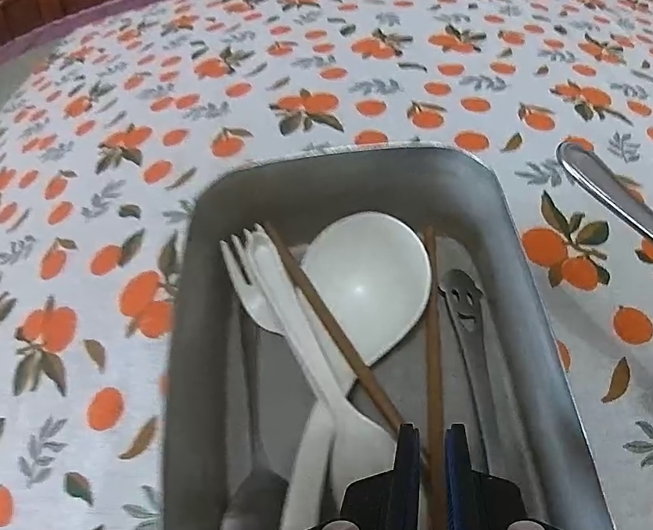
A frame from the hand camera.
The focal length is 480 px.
The spot at (263,485) or the spot at (578,277), which one's closer? Reply in plain English.
=> The nearer to the camera, of the spot at (578,277) and the spot at (263,485), is the spot at (263,485).
Let me know the depth of the spot at (129,205). Reply in plain English.
=> The depth of the spot at (129,205) is 28.8 cm.
depth from camera for the spot at (132,18)
Reply in plain English.
=> From where the picture was taken, the spot at (132,18) is about 56.1 cm away.
How far off is the spot at (132,18) from the spot at (578,277)? Reply in plain English.
=> The distance separating the spot at (578,277) and the spot at (132,18) is roughly 63.3 cm.
what is distance of the spot at (509,365) to the camera
Reply in plain English.
=> The spot at (509,365) lies at roughly 18.3 cm from the camera.
How far would I have to move to get from the spot at (129,205) to the spot at (212,309) in a straight line? Reply in plain English.
=> From the spot at (129,205) to the spot at (212,309) it is 13.4 cm.
how far the spot at (263,485) from the spot at (509,365)
Reply in plain English.
=> The distance from the spot at (263,485) to the spot at (509,365) is 11.0 cm.
